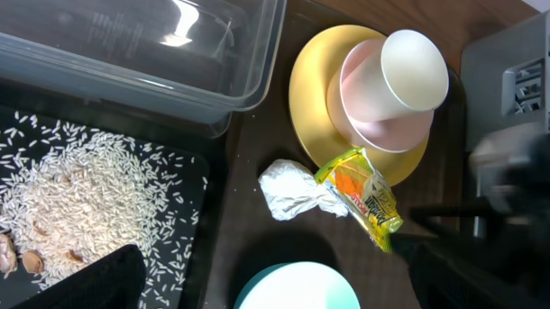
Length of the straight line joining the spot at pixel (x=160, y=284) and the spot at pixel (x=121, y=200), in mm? roughly 77 millimeters
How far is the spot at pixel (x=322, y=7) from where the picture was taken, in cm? roughly 34.1 centimeters
